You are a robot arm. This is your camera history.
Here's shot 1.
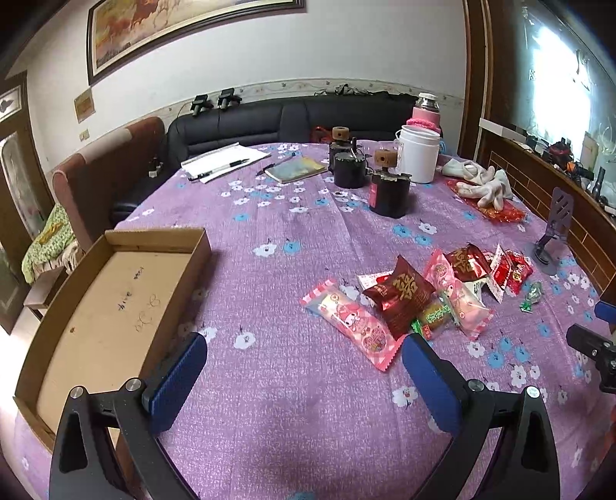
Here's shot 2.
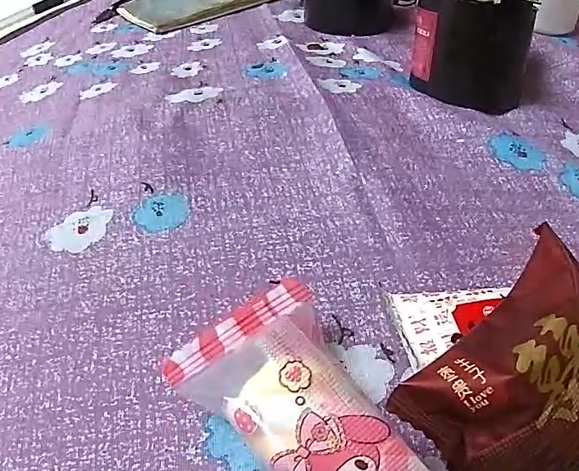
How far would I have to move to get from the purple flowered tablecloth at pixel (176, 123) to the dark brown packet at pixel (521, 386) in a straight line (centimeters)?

18 cm

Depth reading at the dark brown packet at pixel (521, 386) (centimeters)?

9 cm

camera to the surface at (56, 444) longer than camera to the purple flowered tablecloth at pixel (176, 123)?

nope

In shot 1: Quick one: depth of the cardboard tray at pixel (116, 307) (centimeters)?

21 cm

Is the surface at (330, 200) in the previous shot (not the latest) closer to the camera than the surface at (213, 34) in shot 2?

nope

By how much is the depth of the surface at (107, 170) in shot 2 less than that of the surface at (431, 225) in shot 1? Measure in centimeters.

11 cm

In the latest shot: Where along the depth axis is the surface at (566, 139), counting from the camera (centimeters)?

22 cm

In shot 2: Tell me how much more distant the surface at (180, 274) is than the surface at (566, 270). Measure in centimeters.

5 cm

